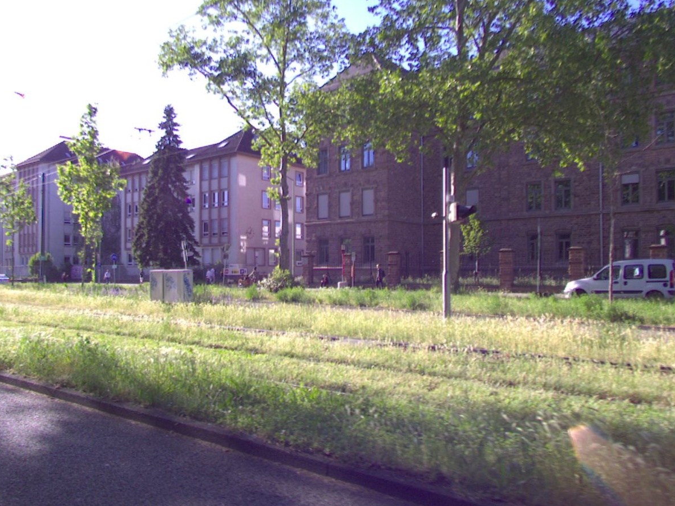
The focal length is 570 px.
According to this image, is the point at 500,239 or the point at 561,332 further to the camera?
the point at 500,239

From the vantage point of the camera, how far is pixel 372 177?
46.4 meters

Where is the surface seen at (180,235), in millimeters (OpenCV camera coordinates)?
(-16183, -1773, 57090)

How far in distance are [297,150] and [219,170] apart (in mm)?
29608

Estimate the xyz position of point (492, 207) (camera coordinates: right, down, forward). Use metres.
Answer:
(12.12, -3.52, 46.47)

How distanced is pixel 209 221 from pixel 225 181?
5.04 metres

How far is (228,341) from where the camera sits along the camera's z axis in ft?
33.7

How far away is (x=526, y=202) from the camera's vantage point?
45056 millimetres

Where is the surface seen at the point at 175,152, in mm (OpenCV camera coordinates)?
(-16916, -10235, 58031)

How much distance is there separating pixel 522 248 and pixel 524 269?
5.17 feet

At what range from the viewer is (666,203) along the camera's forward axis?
39487 mm

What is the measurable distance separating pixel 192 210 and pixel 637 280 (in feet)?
184

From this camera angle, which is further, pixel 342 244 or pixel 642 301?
pixel 342 244

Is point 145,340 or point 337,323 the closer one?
point 145,340

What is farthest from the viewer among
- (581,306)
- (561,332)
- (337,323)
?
(581,306)

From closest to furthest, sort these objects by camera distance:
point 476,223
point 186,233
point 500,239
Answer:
point 476,223 → point 500,239 → point 186,233

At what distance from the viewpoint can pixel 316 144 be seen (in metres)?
35.0

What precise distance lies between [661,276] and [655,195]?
20514 mm

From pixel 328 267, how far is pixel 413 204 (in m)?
8.87

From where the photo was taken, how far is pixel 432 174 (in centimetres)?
4952

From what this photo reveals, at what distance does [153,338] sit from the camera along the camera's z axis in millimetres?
11254

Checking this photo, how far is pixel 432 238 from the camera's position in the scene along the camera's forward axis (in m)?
49.4

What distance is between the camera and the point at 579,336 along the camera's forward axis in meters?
10.7
